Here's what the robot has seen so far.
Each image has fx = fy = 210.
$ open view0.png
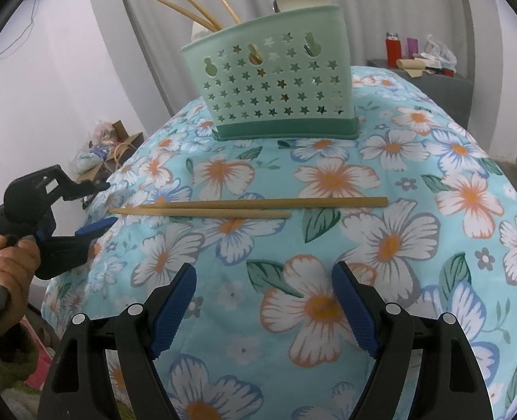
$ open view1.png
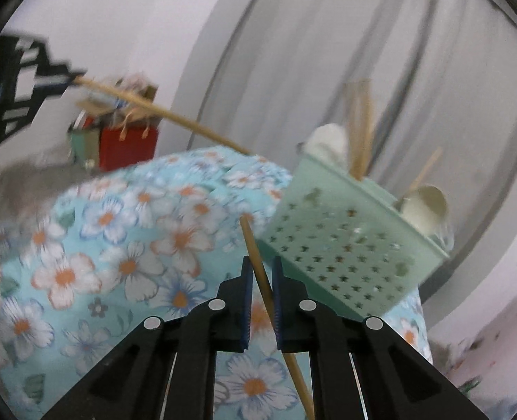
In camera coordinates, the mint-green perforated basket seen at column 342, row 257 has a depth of 19.2 centimeters.
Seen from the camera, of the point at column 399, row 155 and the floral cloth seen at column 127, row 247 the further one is the point at column 399, row 155.
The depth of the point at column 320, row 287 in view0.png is 10.7 centimeters.
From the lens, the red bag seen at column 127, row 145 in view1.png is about 100.0 centimeters away.
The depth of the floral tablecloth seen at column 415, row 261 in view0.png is 9.5 centimeters.
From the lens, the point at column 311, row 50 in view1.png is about 92.8 centimeters away.
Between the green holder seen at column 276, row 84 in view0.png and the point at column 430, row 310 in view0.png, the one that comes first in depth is the point at column 430, row 310 in view0.png.
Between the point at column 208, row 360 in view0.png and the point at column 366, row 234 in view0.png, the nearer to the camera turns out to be the point at column 208, row 360 in view0.png.
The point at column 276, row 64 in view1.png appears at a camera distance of 104.1 centimeters.
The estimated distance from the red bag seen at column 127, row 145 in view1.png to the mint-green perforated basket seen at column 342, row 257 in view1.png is 122.0 centimeters.
